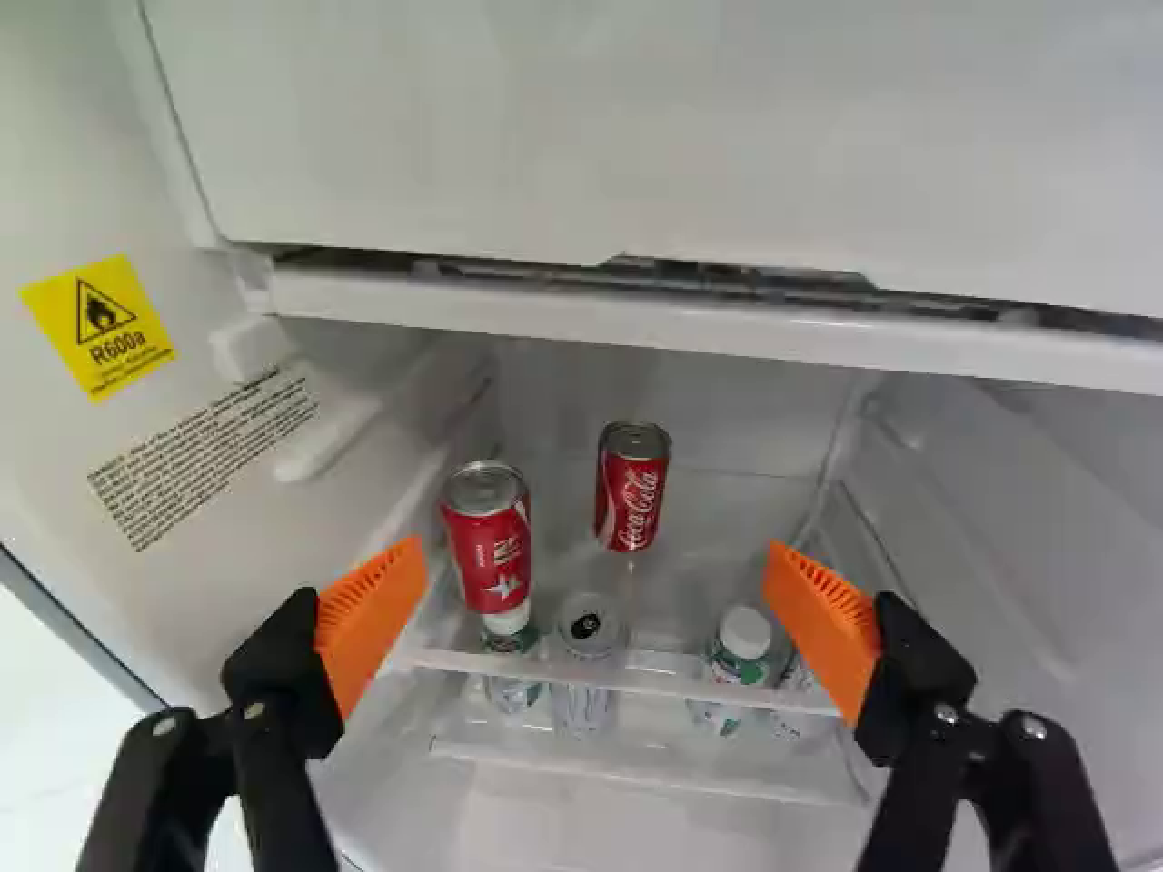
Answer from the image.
(1) With the gripper camera view in mind, would the red can seen at (631, 449) be wider than 0.022 m?
Solution: yes
(2) which direction in depth does the red can seen at (631, 449) travel to get to the yellow label: farther from the camera or closer to it?
Solution: closer
(3) Quick one: is the silver can seen at (591, 627) closer to the lens than the yellow label, or farther?
Solution: farther
(4) If you start at the red can seen at (631, 449) and move toward the silver can seen at (591, 627) in the picture, do you go down or up?
Solution: down
(5) Which way, left or right, should the yellow label be dragged across the image to reach the red can seen at (631, 449)?
Solution: right
(6) The silver can seen at (591, 627): which way does the yellow label have to move to get there, right or left?
Solution: right
(7) Which way, up or down in the image, would the silver can seen at (591, 627) have to slide to end up at the yellow label?
Solution: up
